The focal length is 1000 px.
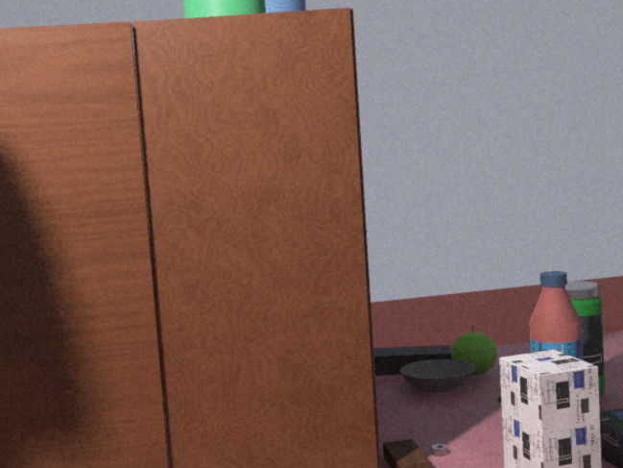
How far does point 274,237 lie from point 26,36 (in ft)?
0.989

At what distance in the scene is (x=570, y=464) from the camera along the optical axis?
97.4 cm

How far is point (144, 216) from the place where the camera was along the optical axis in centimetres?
97.5

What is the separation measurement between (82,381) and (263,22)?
391mm

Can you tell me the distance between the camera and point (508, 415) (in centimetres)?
102.7

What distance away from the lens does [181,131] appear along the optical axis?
3.202 ft

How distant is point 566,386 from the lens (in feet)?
3.167

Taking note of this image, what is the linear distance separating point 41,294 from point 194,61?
0.269m

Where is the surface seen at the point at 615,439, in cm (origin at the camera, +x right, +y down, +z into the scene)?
(31.2, 21.1, 102.7)

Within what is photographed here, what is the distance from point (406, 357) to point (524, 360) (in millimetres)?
453

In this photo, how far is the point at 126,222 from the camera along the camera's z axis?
97.4 centimetres

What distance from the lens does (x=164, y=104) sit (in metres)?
0.973

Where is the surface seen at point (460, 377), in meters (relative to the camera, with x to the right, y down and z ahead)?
(0.198, 0.190, 1.333)

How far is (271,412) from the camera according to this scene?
1.008m

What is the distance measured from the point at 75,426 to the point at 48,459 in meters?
0.042

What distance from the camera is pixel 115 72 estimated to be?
95.8 centimetres

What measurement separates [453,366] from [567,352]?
12.00 inches

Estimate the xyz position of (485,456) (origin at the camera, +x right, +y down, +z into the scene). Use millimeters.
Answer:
(189, 243, 1092)
